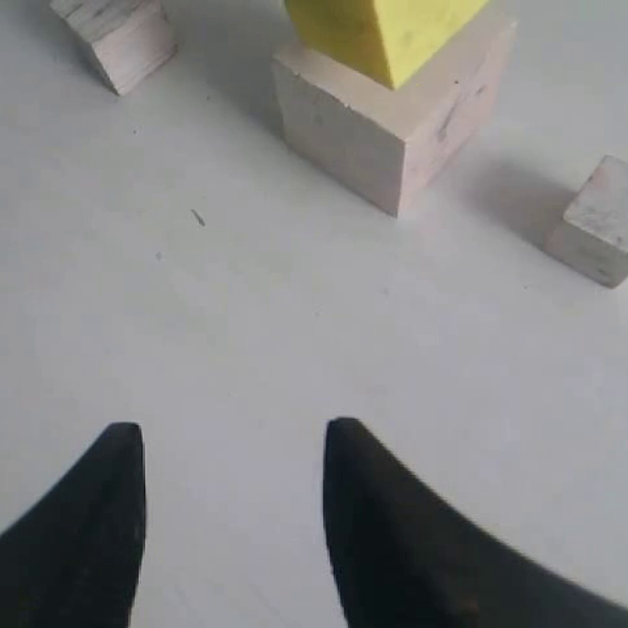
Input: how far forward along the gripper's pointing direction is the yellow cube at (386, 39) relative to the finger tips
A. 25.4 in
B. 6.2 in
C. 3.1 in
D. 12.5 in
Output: B.
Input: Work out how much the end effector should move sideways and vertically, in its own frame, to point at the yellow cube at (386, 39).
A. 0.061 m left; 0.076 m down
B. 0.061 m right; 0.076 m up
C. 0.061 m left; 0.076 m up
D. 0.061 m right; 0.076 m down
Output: B.
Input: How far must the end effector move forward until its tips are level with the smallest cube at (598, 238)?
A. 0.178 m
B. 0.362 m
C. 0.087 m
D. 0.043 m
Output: A.
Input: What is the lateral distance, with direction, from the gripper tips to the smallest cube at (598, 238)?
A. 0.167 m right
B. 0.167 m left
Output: A.
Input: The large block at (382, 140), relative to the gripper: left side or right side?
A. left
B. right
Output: B.
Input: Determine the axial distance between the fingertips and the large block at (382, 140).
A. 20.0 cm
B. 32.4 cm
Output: A.
